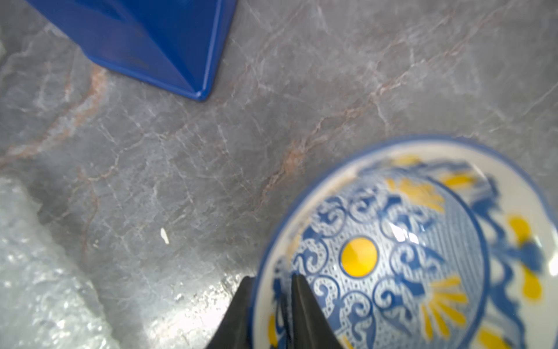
Estimate the distance from the camera to the spot at pixel (414,321). Roughly is fine. Write numbers in words.
Twelve centimetres
What's the straight distance from the spot at pixel (477,26) over to the spot at pixel (88,224)? Roughly is fine. Write numbers in words.
Twenty-seven centimetres
How far apart, point to point, are the spot at pixel (393,265) and the spot at pixel (414,321)? Roughly is fine. Write numbers in words.
Three centimetres
How far is the spot at pixel (395,14) from me, looking through this camera? Roughly is fine. Write numbers in words.
Twelve centimetres
Is the spot at pixel (393,265) more distant from the camera than 26 centimetres? Reply YES or NO.
NO
Quick one: depth of the spot at pixel (477,26)? Roughly is fine. Write numbers in words.
Thirteen centimetres
What distance is there between the spot at pixel (155,255) and the spot at pixel (395,14)? Roughly is fine. Write numbers in words.
Twenty centimetres
